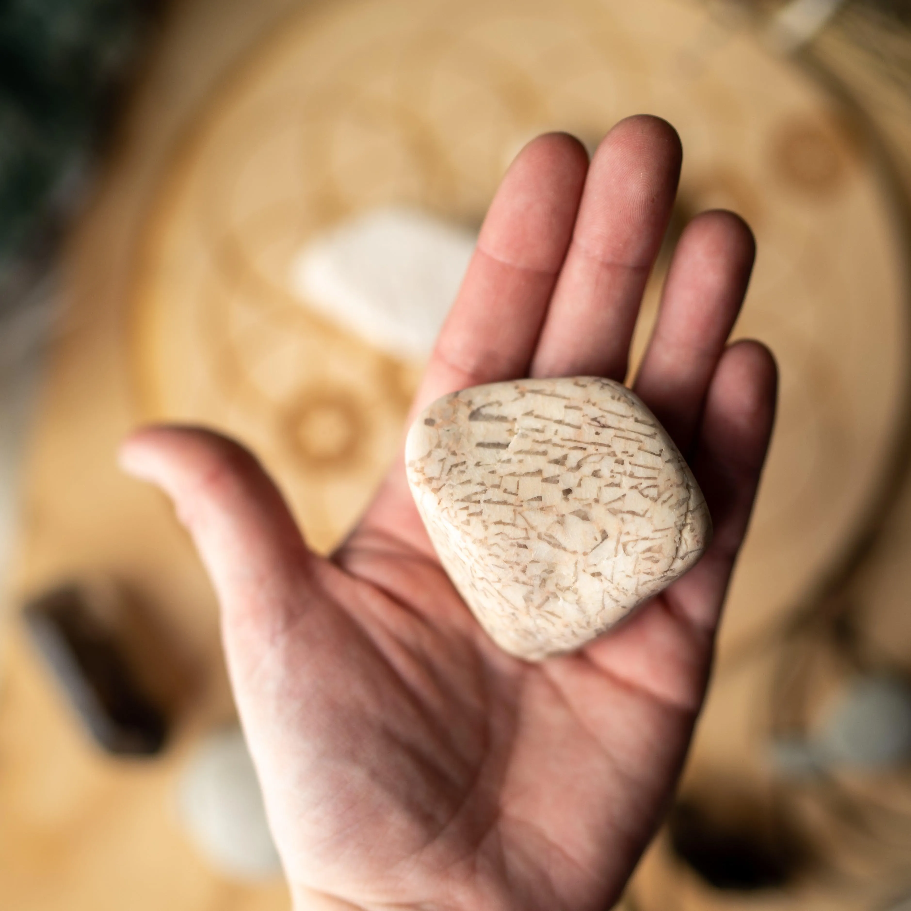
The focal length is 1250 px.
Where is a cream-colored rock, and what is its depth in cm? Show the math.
Pixel: (553, 507)
Edges: (411, 428), (679, 576)
Size in the image = sqrt((679 - 411)**2 + (576 - 428)**2) = 306 px
Real size ~ 5.9 cm
Distance = focal length * real size / size in the image = 1250 * 5.9 / 306 = 24.1 cm
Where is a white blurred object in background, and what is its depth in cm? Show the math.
Pixel: (385, 277)
Edges: (291, 282), (464, 271)
Size in the image = sqrt((464 - 291)**2 + (282 - 271)**2) = 173 px
Real size ~ 5.1 cm
Distance = focal length * real size / size in the image = 1250 * 5.1 / 173 = 36.8 cm
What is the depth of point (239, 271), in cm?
37.4
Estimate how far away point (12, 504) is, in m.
0.39
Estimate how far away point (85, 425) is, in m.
0.39
